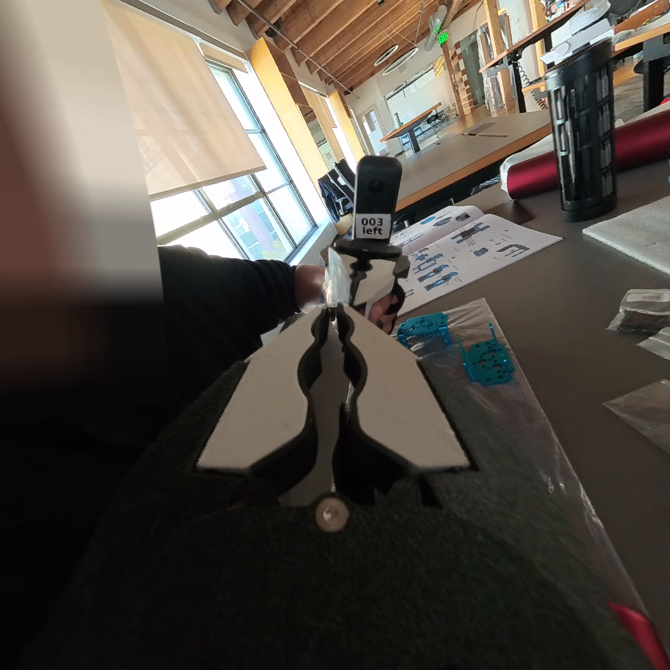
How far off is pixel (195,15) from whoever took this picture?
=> Approximately 3062 millimeters
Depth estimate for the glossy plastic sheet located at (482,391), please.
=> Approximately 248 millimeters
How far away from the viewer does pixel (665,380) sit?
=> Approximately 185 millimeters
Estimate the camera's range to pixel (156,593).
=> Approximately 43 millimeters
